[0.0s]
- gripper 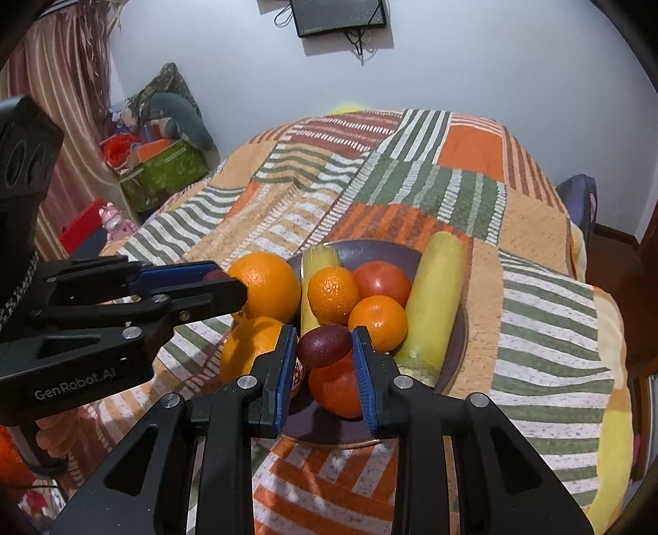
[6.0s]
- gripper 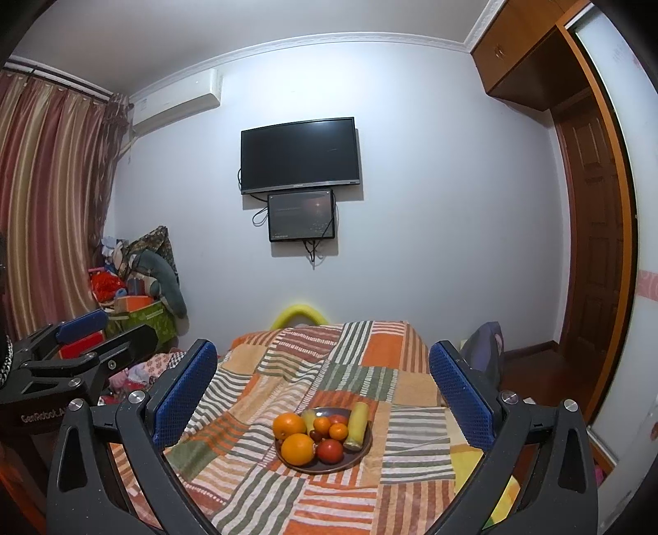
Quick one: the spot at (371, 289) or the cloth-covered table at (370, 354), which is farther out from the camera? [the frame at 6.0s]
The spot at (371, 289)
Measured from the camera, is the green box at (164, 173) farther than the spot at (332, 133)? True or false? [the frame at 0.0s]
True
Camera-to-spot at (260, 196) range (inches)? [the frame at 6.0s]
60.1 inches
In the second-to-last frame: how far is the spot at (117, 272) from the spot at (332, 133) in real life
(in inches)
17.3 inches
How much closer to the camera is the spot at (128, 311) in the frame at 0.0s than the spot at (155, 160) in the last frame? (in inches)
58.6 inches
